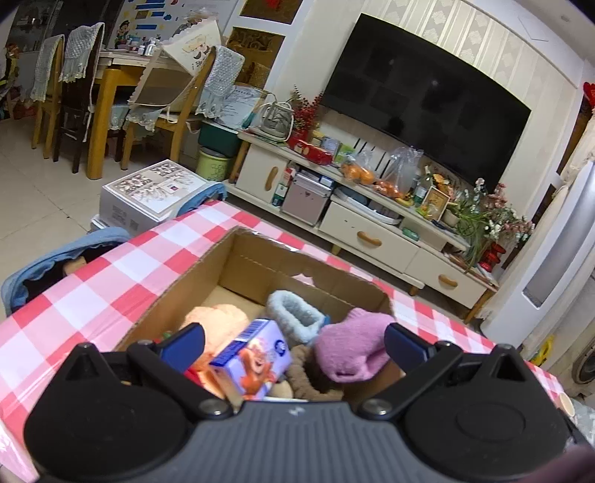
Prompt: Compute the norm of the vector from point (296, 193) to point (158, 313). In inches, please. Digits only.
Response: 51.2

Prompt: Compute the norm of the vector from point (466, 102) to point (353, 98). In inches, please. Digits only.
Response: 26.5

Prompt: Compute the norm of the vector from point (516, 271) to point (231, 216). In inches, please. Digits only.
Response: 63.0

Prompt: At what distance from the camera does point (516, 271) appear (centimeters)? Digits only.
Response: 125.4

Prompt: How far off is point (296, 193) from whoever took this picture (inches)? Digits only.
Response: 56.5

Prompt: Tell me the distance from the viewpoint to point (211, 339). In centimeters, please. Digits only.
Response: 22.1

